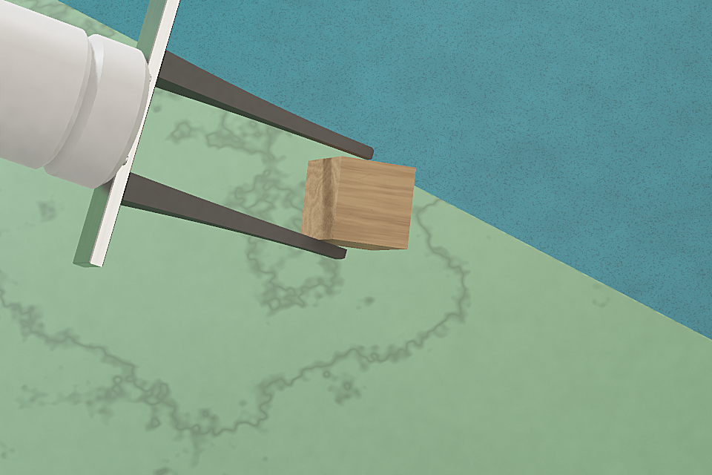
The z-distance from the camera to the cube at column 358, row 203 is 86.2 cm.
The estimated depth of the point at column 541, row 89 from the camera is 209.4 cm.
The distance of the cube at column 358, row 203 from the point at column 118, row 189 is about 10.5 cm.
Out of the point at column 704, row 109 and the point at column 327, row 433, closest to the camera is the point at column 327, row 433.
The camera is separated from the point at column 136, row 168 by 111.0 cm.
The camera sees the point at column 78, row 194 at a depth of 110.2 cm.
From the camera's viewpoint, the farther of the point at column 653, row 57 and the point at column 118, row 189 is the point at column 653, row 57.
